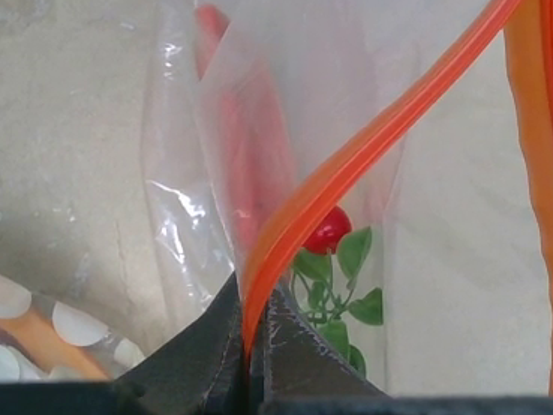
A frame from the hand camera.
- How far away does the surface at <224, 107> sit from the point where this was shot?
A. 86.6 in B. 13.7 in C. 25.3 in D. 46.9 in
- B
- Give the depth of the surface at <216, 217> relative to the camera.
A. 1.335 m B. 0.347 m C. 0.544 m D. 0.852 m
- B
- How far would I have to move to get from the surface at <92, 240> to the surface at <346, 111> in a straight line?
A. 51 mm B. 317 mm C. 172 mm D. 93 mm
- C
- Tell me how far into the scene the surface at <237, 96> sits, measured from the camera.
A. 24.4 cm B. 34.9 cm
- B
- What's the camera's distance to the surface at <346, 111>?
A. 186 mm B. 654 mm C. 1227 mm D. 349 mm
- D
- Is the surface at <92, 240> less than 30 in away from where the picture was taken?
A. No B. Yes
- B
